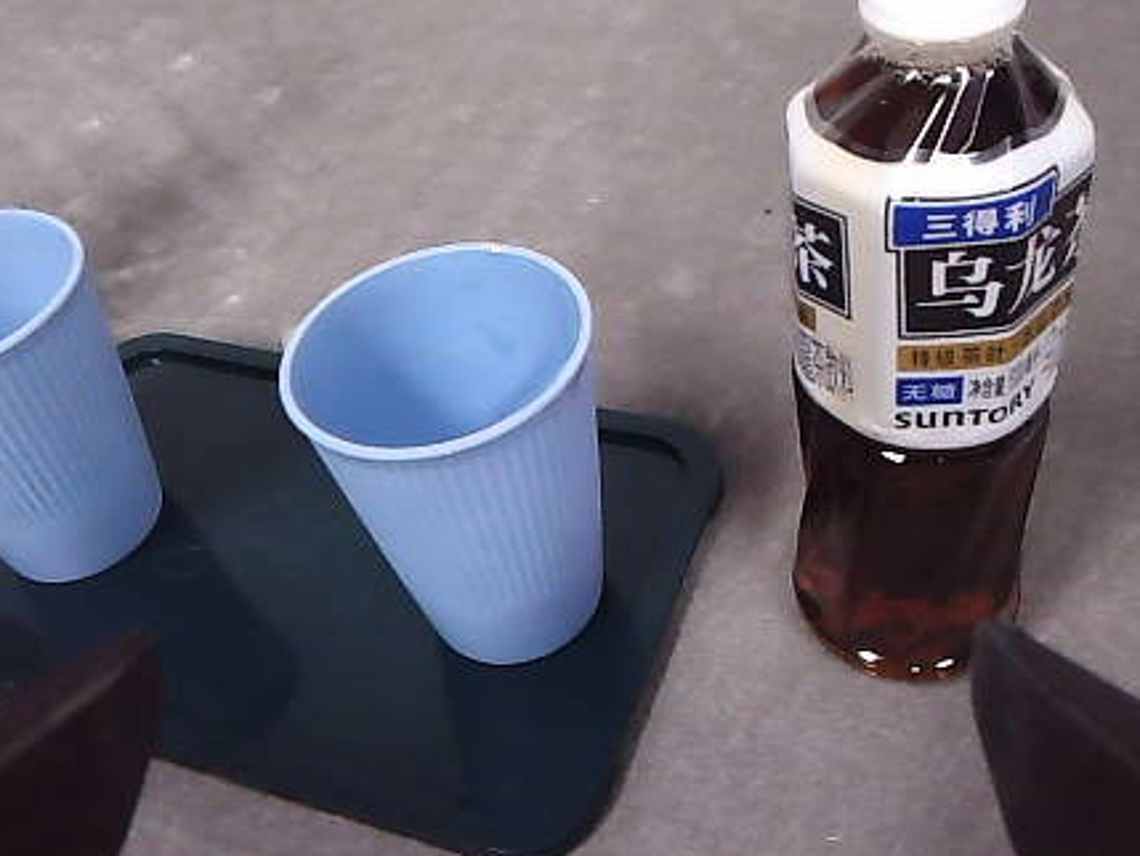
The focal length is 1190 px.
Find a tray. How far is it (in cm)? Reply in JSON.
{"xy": [317, 692], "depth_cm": 36.4}
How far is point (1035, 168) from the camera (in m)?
0.228
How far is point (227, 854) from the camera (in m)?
0.336
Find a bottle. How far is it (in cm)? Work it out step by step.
Pixel: (944, 147)
Edge pixels: (795, 297), (1069, 293)
Size in pixels = √((1069 - 795)² + (297 - 293)²) = 274 px
Physical size ≈ 5.7 cm
Depth = focal length · physical size / size in pixels = 1190 · 5.7 / 274 = 24.8 cm
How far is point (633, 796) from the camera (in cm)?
33.0
